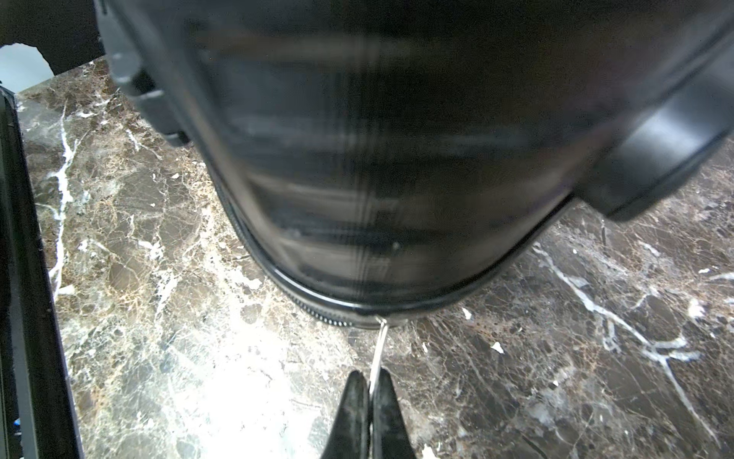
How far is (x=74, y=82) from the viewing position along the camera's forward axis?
378 mm

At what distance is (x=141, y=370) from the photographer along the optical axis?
0.191 m

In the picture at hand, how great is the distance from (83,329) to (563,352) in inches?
14.43

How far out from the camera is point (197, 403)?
17.8 centimetres

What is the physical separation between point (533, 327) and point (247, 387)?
0.207 m

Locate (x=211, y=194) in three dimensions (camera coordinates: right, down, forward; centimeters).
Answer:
(-15.3, -3.8, 26.2)

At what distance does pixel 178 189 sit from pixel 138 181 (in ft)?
0.169

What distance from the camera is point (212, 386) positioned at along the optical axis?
7.18 inches

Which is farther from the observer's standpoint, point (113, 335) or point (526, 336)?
point (113, 335)

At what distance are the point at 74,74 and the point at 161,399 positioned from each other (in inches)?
19.28

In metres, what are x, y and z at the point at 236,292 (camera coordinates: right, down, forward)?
(-0.105, 0.045, 0.212)

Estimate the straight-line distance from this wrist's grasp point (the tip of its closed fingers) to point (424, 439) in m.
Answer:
0.102

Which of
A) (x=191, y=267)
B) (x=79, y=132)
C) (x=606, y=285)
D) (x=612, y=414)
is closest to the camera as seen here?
(x=612, y=414)

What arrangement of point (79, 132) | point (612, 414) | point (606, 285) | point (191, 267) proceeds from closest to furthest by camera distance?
point (612, 414)
point (606, 285)
point (191, 267)
point (79, 132)

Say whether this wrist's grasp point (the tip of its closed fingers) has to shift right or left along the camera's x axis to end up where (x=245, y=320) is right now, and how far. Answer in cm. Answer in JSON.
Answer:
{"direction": "left", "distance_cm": 9.3}

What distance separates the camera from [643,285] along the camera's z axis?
0.194 meters

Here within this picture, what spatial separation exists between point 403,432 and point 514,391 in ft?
0.473

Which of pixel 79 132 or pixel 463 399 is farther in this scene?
pixel 79 132

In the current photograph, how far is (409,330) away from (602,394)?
12.6 cm

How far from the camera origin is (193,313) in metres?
0.207

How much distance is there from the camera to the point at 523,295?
0.644 ft

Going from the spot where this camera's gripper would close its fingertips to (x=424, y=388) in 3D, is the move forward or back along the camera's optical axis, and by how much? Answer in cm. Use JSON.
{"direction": "forward", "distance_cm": 7.8}

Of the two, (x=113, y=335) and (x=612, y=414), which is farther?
(x=113, y=335)

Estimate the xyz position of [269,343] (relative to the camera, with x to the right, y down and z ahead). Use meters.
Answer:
(-0.070, 0.076, 0.193)

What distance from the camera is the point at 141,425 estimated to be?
0.175 metres

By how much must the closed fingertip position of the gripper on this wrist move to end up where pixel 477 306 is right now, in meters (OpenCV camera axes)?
(0.086, 0.000, 0.100)

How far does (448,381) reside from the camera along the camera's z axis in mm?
174
